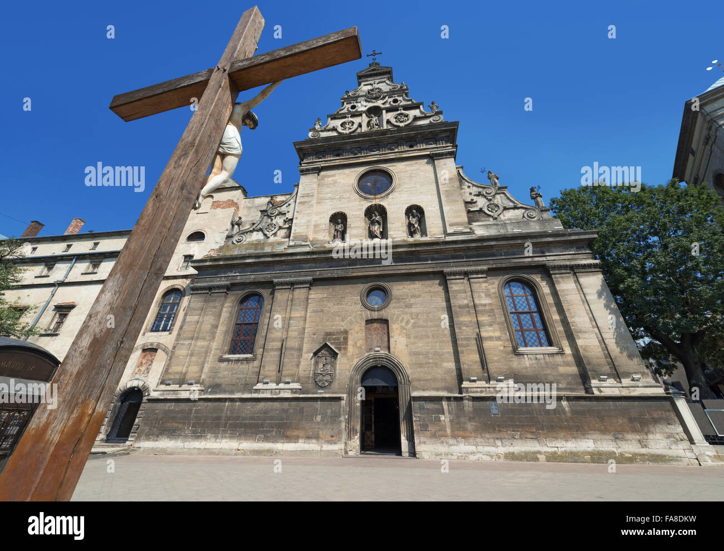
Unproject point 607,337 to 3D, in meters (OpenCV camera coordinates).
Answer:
(9.26, 2.34, 11.52)

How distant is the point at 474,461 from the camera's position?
10.0 meters

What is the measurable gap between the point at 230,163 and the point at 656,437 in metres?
14.2

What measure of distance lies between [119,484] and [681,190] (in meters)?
24.4

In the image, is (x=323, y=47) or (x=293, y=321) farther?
(x=293, y=321)

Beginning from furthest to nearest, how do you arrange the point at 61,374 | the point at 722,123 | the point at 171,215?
the point at 722,123
the point at 171,215
the point at 61,374

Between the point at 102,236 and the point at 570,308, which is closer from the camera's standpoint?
the point at 570,308

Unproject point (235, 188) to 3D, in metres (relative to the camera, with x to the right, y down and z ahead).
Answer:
(-9.04, -6.20, 21.88)

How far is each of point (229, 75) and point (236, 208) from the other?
19791 millimetres

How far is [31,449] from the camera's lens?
1453mm

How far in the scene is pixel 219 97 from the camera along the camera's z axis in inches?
108

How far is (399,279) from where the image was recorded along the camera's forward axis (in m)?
14.1

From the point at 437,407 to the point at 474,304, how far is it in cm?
445

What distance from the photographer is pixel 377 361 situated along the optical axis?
1259cm

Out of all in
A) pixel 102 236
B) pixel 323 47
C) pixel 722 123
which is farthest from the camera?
pixel 102 236

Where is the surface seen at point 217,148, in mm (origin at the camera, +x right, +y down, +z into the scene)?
(-1262, -1111, 2666)

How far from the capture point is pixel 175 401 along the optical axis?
12594mm

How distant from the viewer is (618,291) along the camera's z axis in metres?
14.9

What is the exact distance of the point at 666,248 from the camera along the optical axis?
1424 centimetres

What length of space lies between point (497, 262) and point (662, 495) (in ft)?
31.6

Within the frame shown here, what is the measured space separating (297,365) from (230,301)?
16.9 ft

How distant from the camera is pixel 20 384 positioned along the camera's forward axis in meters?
5.62

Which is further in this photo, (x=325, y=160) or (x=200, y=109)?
(x=325, y=160)
